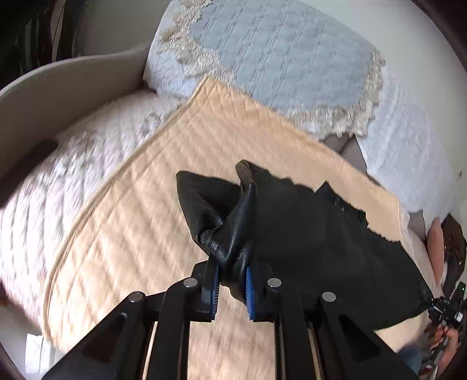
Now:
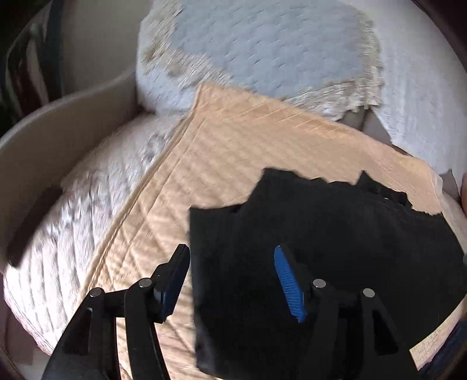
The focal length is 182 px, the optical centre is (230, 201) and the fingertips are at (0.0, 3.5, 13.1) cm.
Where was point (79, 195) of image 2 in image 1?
[74, 152]
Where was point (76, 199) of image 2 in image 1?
[71, 155]
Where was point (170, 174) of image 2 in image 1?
[160, 151]
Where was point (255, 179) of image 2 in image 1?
[231, 172]
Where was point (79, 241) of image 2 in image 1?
[69, 193]
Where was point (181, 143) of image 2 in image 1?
[175, 126]
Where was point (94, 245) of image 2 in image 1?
[84, 198]
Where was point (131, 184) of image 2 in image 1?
[125, 152]
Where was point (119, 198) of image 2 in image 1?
[112, 163]
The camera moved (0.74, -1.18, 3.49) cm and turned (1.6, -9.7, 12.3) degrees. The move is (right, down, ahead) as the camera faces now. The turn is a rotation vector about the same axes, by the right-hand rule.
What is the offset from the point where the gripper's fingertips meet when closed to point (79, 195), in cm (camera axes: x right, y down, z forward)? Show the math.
In image 1: (74, 152)
Lens distortion: too large to triangulate
Estimated depth ≈ 18.7 cm
Right of the camera ≈ -21.1 cm
Down from the camera ≈ -0.8 cm
From the fingertips = (right, down, depth) - fingertips = (-21.1, -0.8, 18.7) - (0.0, 3.5, 13.1) = (-21.1, -4.3, 5.6) cm
Would the fingertips close on that exact spot? no
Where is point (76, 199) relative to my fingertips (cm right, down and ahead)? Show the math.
In image 1: (71, 155)
Lens distortion: too large to triangulate
Estimated depth ≈ 18.2 cm
Right of the camera ≈ -21.1 cm
Down from the camera ≈ -0.3 cm
From the fingertips = (right, down, depth) - fingertips = (-21.1, -0.3, 18.2) - (0.0, 3.5, 13.1) = (-21.1, -3.8, 5.1) cm
Would the fingertips close on that exact spot? no
